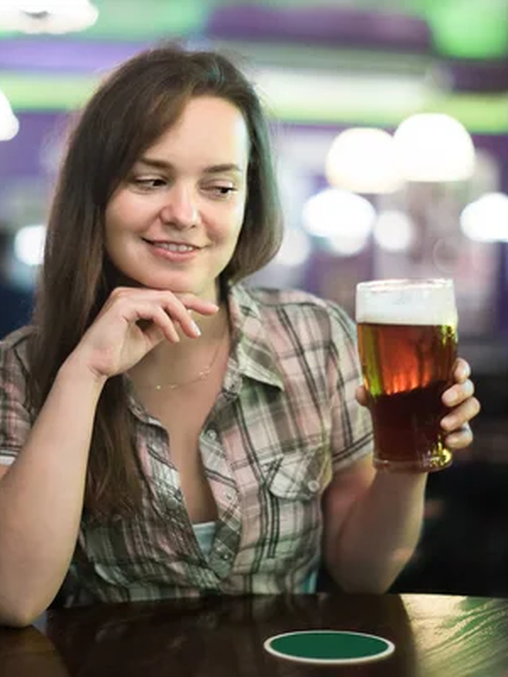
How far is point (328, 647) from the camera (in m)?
1.336
